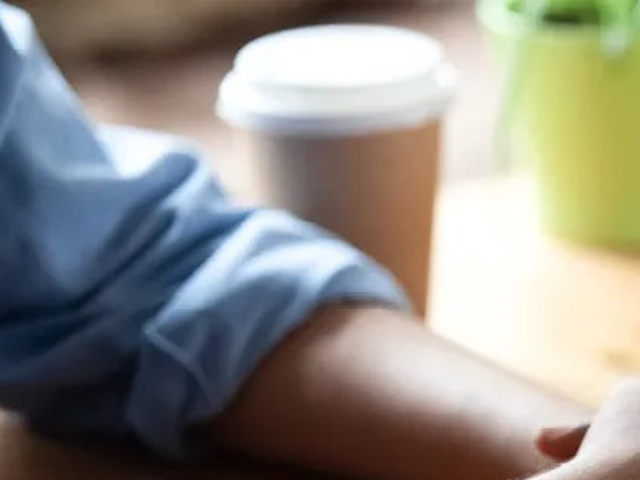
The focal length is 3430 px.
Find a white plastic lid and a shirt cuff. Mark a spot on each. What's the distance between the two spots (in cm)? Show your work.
White plastic lid: pixel (336, 82), depth ~ 130.2 cm
Shirt cuff: pixel (241, 321), depth ~ 122.7 cm
Gap across the image ~ 9.6 cm
Depth gap = 130.2 - 122.7 = 7.5 cm
Distance = sqrt(gap across the image**2 + depth gap**2) = sqrt(9.6**2 + 7.5**2) = 12.2 cm
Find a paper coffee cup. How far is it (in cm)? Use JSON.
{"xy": [348, 134], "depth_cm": 130.9}
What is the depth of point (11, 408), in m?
1.242
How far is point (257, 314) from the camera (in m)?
1.232
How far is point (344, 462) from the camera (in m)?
1.202
